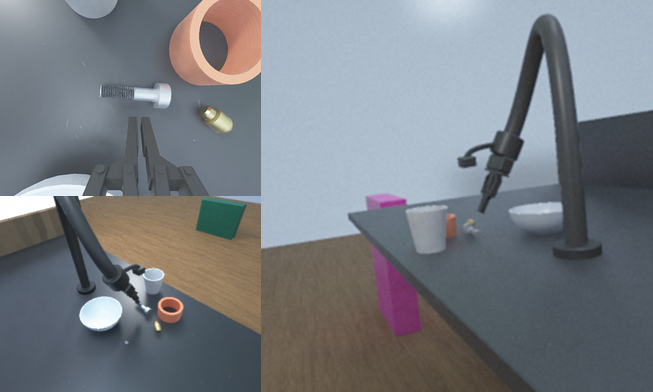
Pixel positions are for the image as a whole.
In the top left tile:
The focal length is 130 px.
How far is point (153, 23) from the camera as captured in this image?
168mm

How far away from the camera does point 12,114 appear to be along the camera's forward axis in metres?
0.156

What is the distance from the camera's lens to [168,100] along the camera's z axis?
0.482ft

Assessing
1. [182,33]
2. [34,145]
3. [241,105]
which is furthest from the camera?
[241,105]

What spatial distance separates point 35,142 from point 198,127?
21.5cm

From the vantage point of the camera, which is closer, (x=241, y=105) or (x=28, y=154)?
(x=28, y=154)

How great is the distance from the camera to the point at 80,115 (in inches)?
6.52

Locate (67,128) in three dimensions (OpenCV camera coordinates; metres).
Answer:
(-0.079, 0.038, 0.165)

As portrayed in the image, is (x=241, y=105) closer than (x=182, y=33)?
No

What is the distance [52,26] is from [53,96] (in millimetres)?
83

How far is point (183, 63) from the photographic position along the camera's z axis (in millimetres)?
150

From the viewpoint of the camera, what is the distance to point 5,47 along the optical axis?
0.150 metres

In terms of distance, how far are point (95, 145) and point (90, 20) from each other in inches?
6.12

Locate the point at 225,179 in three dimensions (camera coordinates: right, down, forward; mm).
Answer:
(142, 121, 197)

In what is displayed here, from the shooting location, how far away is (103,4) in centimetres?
13.2

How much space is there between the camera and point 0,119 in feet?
0.508

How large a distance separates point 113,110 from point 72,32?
4.17 inches
